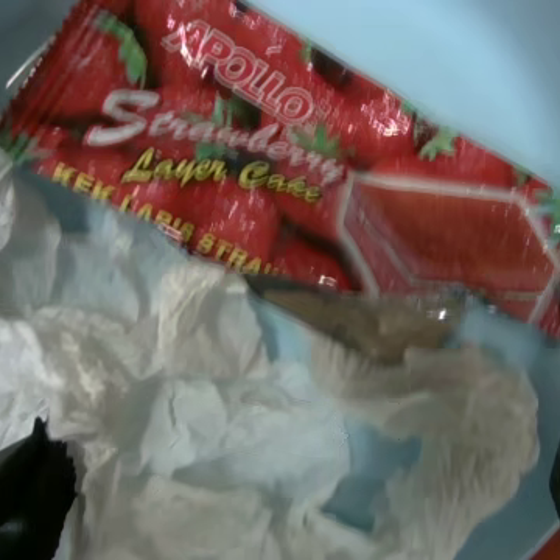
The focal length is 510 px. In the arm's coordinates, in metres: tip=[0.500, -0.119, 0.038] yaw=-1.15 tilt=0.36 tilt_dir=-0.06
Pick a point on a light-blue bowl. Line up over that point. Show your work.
Light-blue bowl: pixel (506, 64)
Where the gripper would land: (290, 411)
Offset right in the picture ≈ 0.050 m
Offset up in the picture ≈ 0.080 m
Picture right, in the arm's axes = (cos(yaw), sin(yaw)) = (cos(-1.15), sin(-1.15)) = (0.408, -0.913)
Picture up, in the arm's axes = (-sin(yaw), cos(yaw)) = (0.913, 0.408)
Move = offset right × picture right + offset up × picture up = 0.050 × (0.408, -0.913) + 0.080 × (0.913, 0.408) = (0.093, -0.013) m
Target = tip + move = (0.500, -0.119) + (0.093, -0.013) = (0.593, -0.132) m
Length of the move = √(0.093² + (-0.013)²) = 0.094 m
Lined up to begin with (within 0.02 m)? 0.094 ≥ 0.02, so no
